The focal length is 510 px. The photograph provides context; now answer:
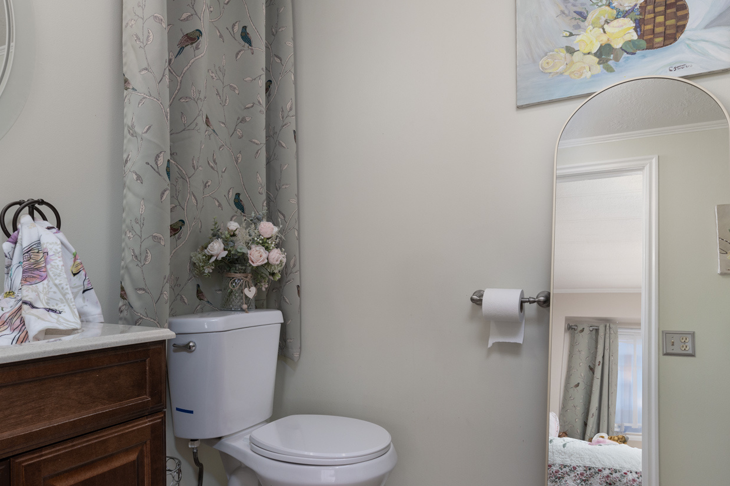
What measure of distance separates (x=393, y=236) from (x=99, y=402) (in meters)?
1.25

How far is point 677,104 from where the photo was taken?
5.11ft

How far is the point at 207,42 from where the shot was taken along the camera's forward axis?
74.5 inches

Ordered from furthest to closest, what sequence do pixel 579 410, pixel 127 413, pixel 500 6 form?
pixel 500 6, pixel 579 410, pixel 127 413

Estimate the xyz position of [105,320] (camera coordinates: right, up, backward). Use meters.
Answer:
(-0.84, -0.25, -1.58)

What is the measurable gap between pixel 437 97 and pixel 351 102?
1.19ft

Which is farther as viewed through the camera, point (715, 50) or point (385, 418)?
point (385, 418)

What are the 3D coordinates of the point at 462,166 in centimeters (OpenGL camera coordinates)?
(34, 27, -188)

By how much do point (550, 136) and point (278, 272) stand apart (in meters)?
1.06

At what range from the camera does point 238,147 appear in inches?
80.7

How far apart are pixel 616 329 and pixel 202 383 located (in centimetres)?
127

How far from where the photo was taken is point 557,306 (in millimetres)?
1626

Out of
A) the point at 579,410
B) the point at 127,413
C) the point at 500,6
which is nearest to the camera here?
the point at 127,413

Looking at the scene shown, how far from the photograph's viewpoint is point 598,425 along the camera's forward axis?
1.48 meters

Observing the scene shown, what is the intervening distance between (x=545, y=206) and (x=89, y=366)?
1437 millimetres

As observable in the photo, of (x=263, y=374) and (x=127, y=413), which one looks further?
(x=263, y=374)

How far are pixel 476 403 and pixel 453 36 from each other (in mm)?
1314

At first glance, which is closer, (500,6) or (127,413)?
(127,413)

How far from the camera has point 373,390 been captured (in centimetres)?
198

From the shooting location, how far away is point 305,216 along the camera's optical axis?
85.4 inches

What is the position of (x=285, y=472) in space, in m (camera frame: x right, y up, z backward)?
(-0.24, -0.67, -1.44)

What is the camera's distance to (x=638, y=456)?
4.68ft

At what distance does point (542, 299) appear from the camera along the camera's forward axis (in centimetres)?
167
